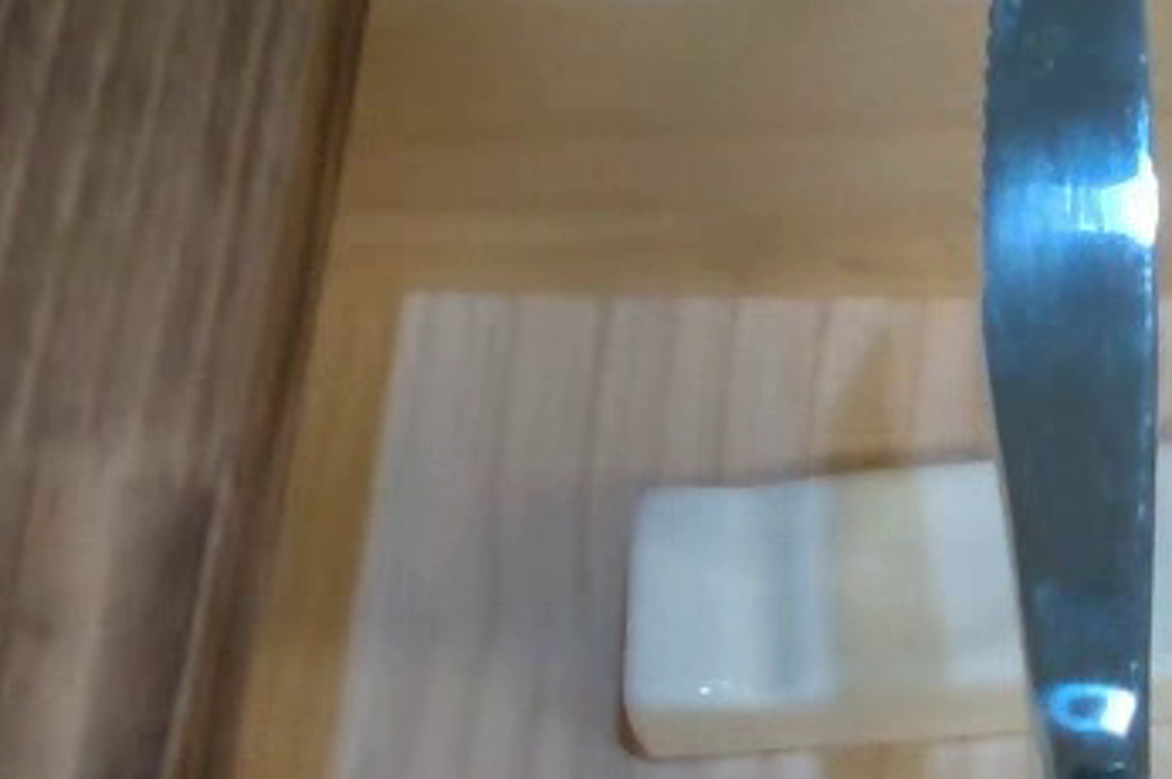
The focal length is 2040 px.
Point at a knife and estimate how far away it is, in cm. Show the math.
Location: (1072, 174)
Opposite edges: (994, 408), (1156, 408)
Size in the image = 1156 - 994 = 162 px
Actual size ~ 1.3 cm
Depth = focal length * actual size / size in the image = 2040 * 1.3 / 162 = 16.4 cm
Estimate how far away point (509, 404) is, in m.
0.370
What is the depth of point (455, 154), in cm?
33.6
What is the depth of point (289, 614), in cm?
36.2
